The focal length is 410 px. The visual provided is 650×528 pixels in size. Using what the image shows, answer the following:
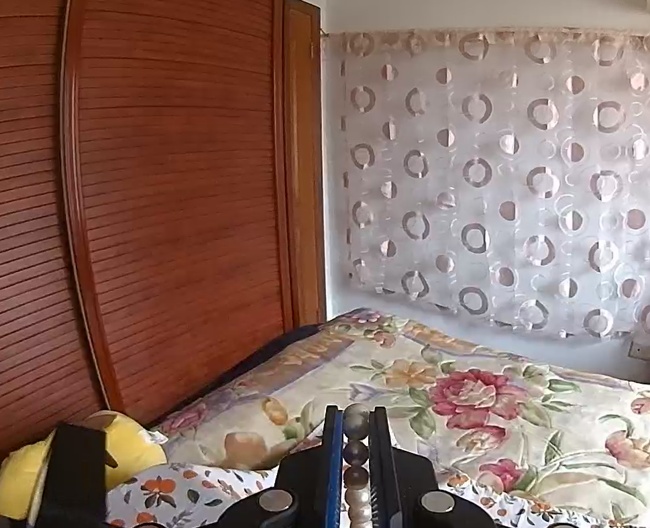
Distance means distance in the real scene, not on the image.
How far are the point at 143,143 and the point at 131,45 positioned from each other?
261 mm

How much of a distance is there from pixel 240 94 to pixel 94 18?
0.51 metres

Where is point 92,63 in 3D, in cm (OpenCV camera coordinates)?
(-53.5, -47.6, 76.0)

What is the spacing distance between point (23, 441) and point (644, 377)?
2413mm

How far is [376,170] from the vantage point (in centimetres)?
218.4

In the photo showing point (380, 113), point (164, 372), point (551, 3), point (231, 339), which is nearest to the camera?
point (164, 372)

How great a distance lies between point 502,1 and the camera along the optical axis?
1.60 metres

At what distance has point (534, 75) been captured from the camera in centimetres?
159.2

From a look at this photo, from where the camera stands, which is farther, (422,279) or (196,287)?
(422,279)

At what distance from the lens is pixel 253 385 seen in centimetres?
103.1

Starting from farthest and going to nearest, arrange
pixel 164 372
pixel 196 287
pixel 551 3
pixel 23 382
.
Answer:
pixel 551 3, pixel 196 287, pixel 164 372, pixel 23 382

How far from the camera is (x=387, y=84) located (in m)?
2.04

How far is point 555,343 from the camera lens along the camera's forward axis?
1787 mm

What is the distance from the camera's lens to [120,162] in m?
0.88

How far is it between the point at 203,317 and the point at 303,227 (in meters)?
1.20

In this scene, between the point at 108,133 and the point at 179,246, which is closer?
the point at 108,133

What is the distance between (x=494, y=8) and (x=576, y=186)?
3.189 ft

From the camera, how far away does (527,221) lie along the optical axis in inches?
69.71

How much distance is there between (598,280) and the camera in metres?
1.61

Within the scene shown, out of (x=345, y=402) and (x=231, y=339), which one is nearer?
(x=345, y=402)

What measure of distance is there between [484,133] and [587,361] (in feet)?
4.02

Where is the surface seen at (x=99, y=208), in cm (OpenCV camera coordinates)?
(-51.8, -14.2, 84.8)

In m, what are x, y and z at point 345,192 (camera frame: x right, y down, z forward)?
(0.114, -0.404, 2.325)
